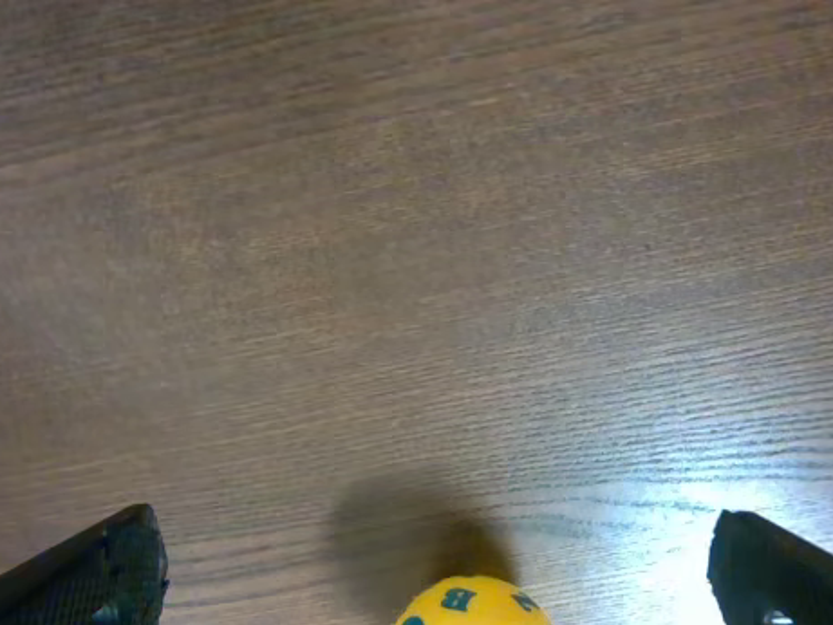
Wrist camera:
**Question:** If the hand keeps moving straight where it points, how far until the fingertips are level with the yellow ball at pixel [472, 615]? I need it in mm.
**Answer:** 64 mm ahead.

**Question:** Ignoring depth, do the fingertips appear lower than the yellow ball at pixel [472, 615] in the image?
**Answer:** No.

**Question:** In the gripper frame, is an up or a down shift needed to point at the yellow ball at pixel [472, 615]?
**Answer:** You'd move down.

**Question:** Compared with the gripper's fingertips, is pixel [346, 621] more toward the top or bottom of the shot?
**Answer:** Pixel [346, 621] is closer to the bottom edge than the gripper's fingertips.

